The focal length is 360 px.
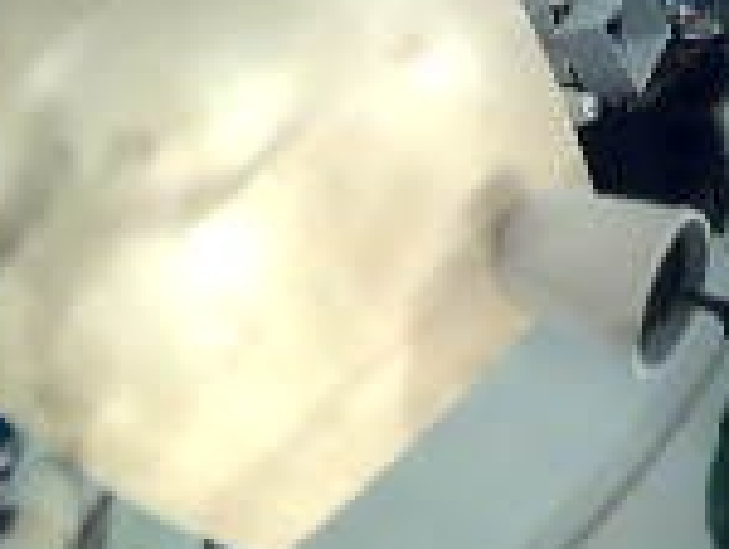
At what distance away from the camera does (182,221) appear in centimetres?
31.9

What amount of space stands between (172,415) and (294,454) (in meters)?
0.158

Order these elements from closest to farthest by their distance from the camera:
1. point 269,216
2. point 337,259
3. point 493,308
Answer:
point 269,216
point 337,259
point 493,308

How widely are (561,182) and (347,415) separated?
437 mm

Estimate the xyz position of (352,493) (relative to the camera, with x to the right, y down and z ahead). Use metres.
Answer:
(-0.022, 0.320, 0.479)

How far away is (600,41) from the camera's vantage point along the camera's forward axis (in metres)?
0.876

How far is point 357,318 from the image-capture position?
410 millimetres

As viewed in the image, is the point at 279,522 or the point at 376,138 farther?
the point at 279,522

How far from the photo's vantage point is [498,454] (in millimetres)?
818

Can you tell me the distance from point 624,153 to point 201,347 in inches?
51.55

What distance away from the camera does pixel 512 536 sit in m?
0.649

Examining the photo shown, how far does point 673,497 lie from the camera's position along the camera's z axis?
19.37 inches

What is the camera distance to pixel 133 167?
291 mm

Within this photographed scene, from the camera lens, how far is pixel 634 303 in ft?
0.897

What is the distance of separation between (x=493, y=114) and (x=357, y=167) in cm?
18.6

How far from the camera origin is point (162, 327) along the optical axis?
0.334 meters

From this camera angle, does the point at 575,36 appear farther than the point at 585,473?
Yes

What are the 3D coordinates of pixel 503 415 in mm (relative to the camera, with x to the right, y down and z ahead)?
(372, 376, 889)

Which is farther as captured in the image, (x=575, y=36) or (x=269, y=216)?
(x=575, y=36)

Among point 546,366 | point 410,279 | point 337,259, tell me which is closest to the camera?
point 337,259

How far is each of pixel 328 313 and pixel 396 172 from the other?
0.168 meters

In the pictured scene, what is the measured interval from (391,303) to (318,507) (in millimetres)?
322

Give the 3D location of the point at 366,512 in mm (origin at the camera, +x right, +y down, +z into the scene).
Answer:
(-2, 685, 920)
